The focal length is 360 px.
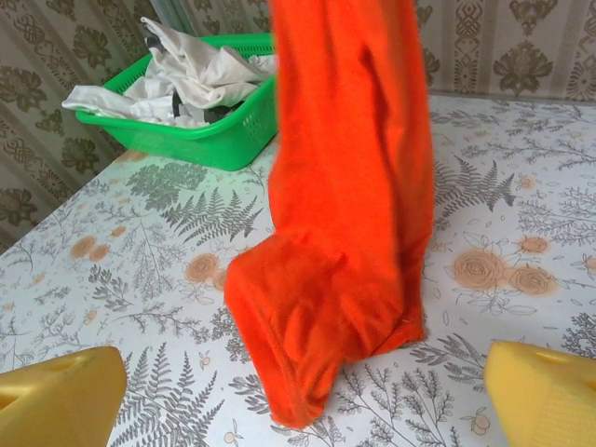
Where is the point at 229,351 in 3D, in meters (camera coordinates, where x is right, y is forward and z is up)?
(-0.067, 0.340, -0.120)

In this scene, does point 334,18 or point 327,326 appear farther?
point 327,326

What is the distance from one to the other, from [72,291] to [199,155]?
24.4cm

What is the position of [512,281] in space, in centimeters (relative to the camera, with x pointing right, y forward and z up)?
(18.2, 31.0, -5.0)

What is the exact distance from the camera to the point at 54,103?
627mm

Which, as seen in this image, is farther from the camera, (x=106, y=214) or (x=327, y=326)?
(x=106, y=214)

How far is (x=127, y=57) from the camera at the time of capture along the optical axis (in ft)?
2.306

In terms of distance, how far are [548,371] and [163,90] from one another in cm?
72.8

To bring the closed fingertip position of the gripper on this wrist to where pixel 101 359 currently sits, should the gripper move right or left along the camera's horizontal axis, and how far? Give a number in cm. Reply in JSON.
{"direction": "left", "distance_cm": 4.8}

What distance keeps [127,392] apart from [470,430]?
0.973 ft

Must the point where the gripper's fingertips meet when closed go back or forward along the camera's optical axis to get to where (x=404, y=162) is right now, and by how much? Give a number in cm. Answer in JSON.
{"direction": "forward", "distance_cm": 14.6}

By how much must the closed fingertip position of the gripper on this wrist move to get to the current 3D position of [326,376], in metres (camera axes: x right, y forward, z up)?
(0.018, 0.171, -0.076)

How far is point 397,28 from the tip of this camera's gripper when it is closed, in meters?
0.183

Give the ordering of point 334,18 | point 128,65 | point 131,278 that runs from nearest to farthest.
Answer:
point 334,18
point 131,278
point 128,65

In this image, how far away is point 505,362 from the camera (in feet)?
0.282

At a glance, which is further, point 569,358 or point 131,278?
point 131,278

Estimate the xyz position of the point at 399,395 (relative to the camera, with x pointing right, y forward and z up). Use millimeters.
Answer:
(76, 276, -131)

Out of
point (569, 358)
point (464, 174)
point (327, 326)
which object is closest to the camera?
point (569, 358)

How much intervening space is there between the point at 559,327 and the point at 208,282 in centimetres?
32.8

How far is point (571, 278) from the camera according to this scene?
0.298 m

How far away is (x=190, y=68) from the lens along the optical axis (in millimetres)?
497

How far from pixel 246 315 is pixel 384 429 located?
0.442 feet

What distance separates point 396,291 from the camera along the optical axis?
0.295 meters

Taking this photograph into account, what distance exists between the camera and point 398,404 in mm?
272

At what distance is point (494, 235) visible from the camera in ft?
1.131

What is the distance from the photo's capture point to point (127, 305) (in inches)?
16.30

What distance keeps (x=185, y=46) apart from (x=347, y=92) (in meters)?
0.375
